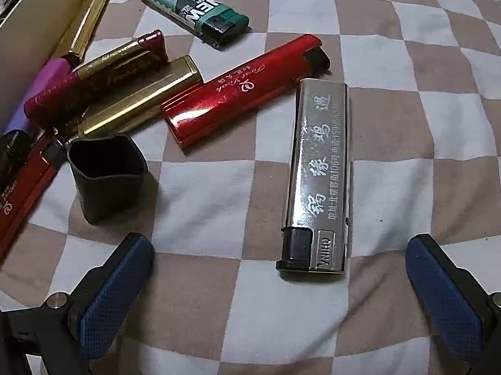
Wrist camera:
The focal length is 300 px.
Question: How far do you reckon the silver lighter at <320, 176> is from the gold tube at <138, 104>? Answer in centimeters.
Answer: 8.4 cm

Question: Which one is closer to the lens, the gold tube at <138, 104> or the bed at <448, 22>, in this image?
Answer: the gold tube

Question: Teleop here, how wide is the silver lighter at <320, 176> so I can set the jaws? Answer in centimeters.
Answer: 2.1 cm

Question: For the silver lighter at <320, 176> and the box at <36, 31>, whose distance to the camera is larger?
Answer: the box

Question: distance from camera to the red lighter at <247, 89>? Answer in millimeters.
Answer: 123 mm

